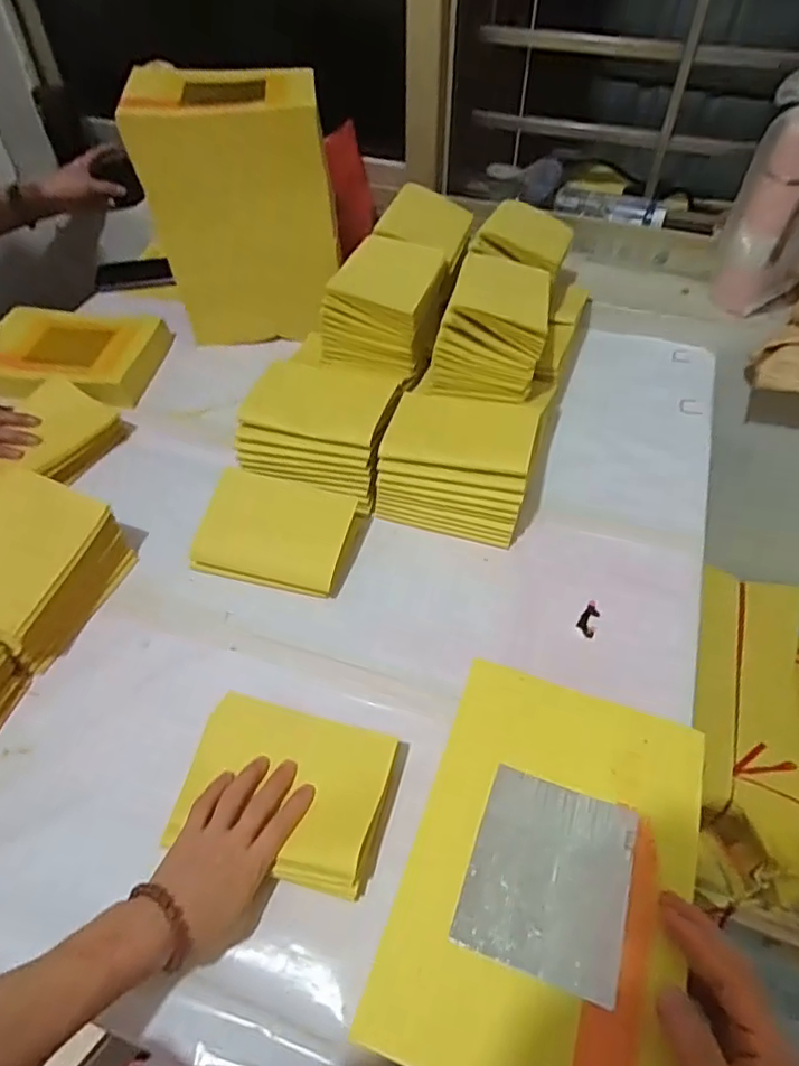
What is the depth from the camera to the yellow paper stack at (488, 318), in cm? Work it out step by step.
Opposite edges: (508, 259), (469, 398)
Real size parallel to the image plane ≈ 17.6 cm
Apparent size = √((508 - 469)² + (398 - 259)²) = 144 px
Focal length ≈ 640 px
Depth = focal length × real size / apparent size = 640 × 17.6 / 144 = 78.2 cm
